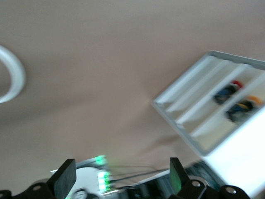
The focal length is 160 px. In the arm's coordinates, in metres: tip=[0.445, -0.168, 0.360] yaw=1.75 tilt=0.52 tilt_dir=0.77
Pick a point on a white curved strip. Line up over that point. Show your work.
White curved strip: pixel (12, 74)
Where the gripper would land: (91, 64)
Gap right in the image ≈ -0.201 m
Gap up in the image ≈ 0.000 m
Image right, in the arm's axes = (cos(yaw), sin(yaw)) = (cos(1.75), sin(1.75)) = (-0.178, 0.984)
Image up, in the arm's axes = (-sin(yaw), cos(yaw)) = (-0.984, -0.178)
Move = gap right × image right + gap up × image up = -0.201 × (-0.178, 0.984) + 0.000 × (-0.984, -0.178) = (0.036, -0.198) m
Goal = tip + move = (0.445, -0.168) + (0.036, -0.198) = (0.481, -0.366) m
Length of the move = √(0.036² + (-0.198)²) = 0.201 m
Lined up before the move (within 0.02 m)? 0.201 ≥ 0.02, so no
